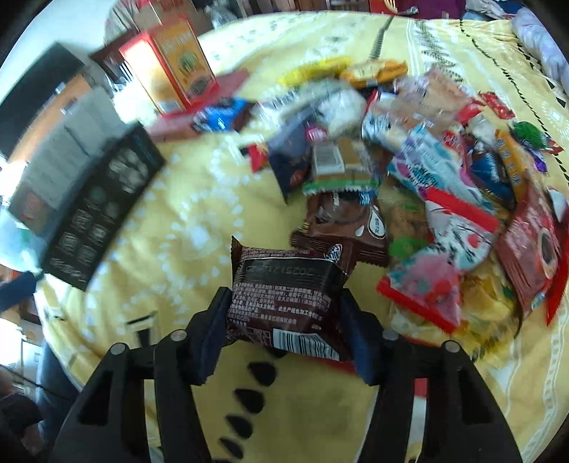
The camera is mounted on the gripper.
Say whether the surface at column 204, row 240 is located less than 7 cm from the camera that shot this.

no

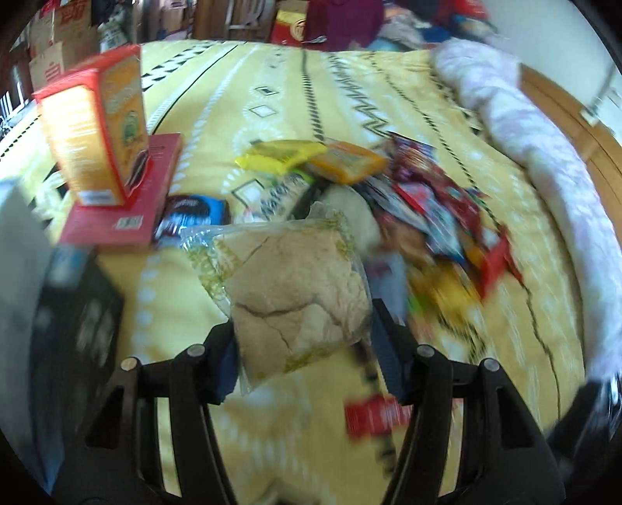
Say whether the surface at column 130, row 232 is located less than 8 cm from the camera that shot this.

no

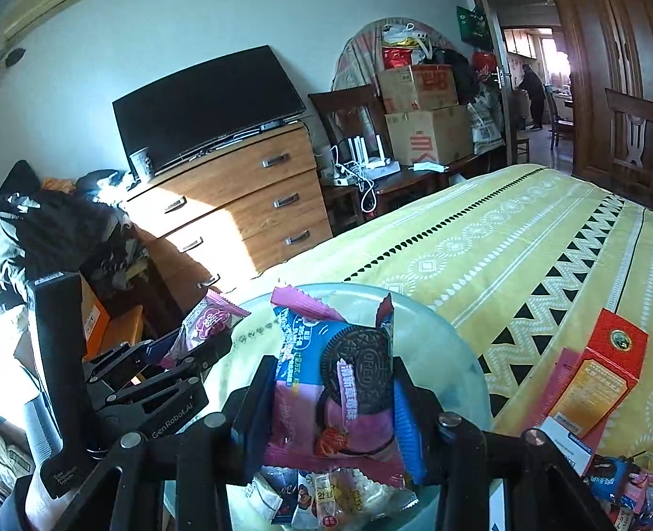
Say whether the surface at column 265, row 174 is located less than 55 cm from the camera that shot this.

no

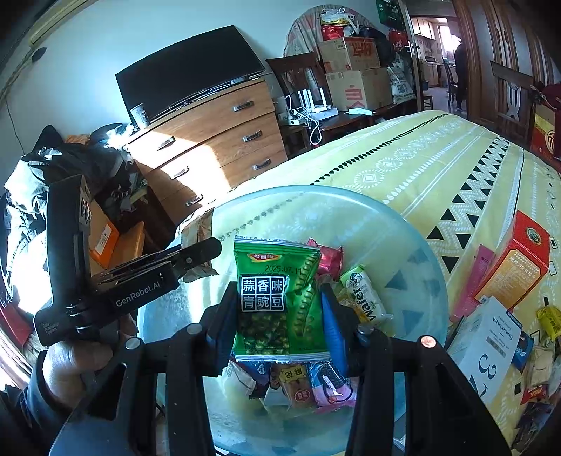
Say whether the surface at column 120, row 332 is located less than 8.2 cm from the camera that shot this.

no

